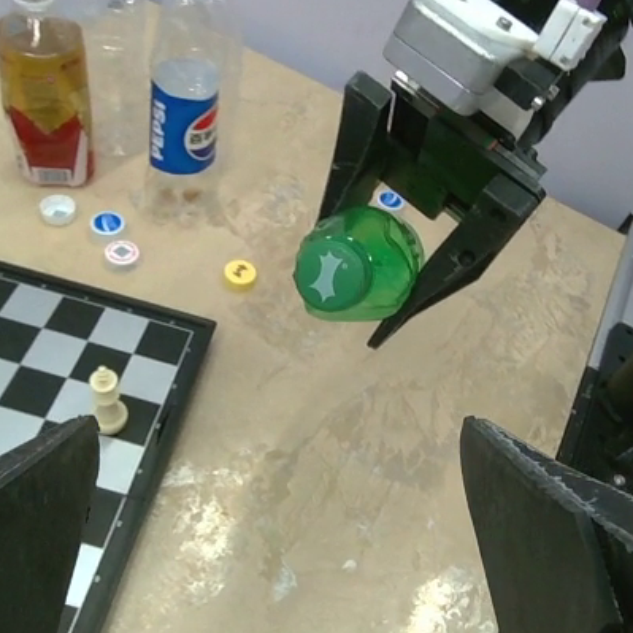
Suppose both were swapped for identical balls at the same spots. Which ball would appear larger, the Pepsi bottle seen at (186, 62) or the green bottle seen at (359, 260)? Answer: the green bottle
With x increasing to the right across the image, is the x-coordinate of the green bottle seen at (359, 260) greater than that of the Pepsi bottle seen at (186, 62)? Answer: yes
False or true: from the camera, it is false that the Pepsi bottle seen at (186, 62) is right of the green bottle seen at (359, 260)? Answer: true
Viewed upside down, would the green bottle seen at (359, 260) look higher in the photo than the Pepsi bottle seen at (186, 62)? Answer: yes
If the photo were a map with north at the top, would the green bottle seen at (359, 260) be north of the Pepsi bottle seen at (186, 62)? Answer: no
